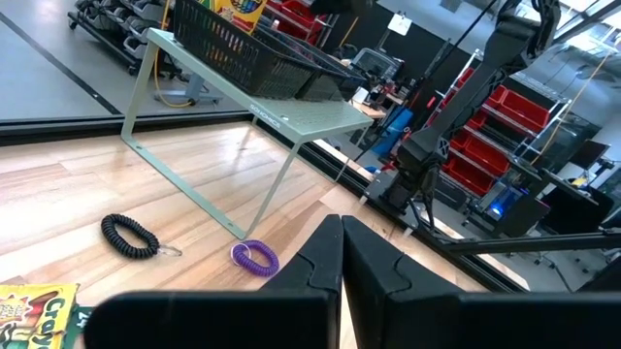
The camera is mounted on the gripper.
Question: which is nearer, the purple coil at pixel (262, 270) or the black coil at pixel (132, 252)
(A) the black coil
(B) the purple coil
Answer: A

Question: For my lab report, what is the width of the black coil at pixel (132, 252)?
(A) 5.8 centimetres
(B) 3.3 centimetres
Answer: B

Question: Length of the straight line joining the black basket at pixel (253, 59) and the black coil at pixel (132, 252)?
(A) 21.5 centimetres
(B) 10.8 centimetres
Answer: A

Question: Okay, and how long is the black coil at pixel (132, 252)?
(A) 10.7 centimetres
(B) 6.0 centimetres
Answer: B

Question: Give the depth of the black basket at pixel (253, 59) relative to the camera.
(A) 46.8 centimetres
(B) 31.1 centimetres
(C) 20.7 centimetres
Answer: B

